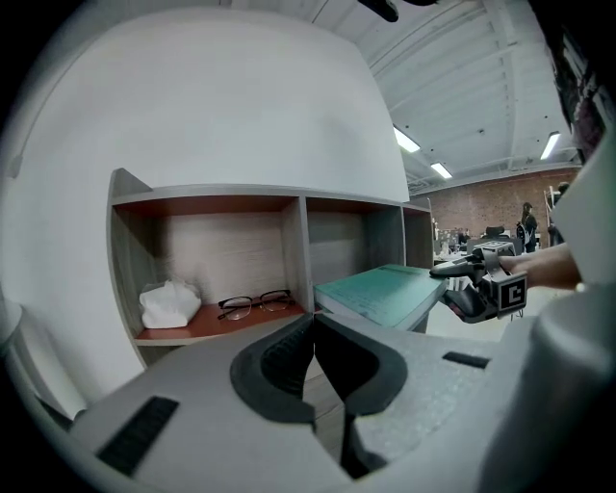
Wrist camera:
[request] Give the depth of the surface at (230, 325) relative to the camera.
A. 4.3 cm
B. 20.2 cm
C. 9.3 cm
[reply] B
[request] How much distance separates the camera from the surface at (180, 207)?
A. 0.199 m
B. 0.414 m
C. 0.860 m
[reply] A
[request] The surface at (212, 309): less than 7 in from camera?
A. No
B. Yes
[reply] A
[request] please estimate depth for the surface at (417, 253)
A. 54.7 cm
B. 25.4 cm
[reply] A
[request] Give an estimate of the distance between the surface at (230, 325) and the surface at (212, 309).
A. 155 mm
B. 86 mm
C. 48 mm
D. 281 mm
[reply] B
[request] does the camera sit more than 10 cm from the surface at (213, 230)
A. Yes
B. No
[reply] A
